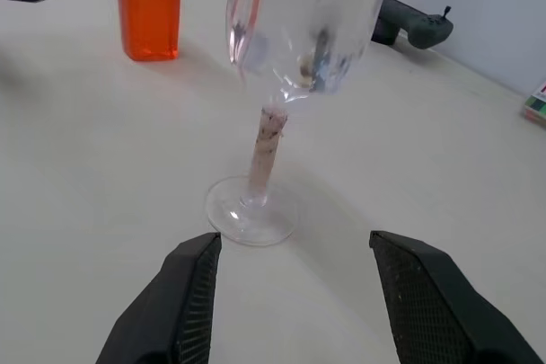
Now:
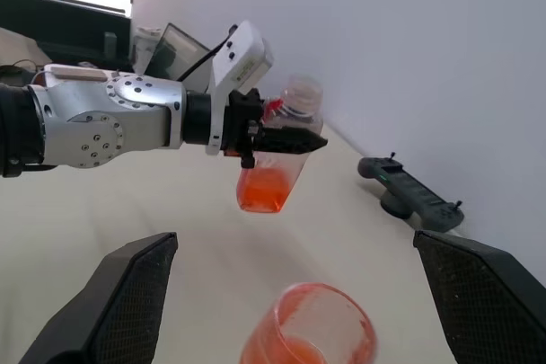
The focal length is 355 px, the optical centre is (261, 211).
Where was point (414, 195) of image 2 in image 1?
[397, 11]
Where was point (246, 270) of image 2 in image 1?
[217, 78]
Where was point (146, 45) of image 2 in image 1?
out of view
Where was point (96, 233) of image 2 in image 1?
[24, 45]
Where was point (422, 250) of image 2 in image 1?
on the gripper
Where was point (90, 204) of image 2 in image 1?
[12, 23]
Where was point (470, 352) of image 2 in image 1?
on the gripper
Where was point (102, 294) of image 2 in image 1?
on the gripper
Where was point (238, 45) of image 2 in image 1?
out of view
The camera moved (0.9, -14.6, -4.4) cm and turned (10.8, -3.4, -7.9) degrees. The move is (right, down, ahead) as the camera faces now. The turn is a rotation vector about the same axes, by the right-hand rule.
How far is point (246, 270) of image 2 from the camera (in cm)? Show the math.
Match in image 1: (217, 78)
Lens distortion: small
Without the rotation = (217, 78) rotated by (-10.8, 3.4, 7.9) degrees = (253, 147)
Disparity in y = 147 - 270 = -123 px
Pixels from centre = 147 - 211 = -64 px
Depth = (focal length * move down - pixels from centre * move ahead) / disparity = (355 * (-14.6) - (-64) * (-4.4)) / (-123) = (-5183 - 281.6) / (-123) = -5464.6 / (-123) = 44.4 cm
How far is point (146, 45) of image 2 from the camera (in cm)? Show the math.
Match in image 1: out of view, so can't triangulate
Depth: about 114.4 cm
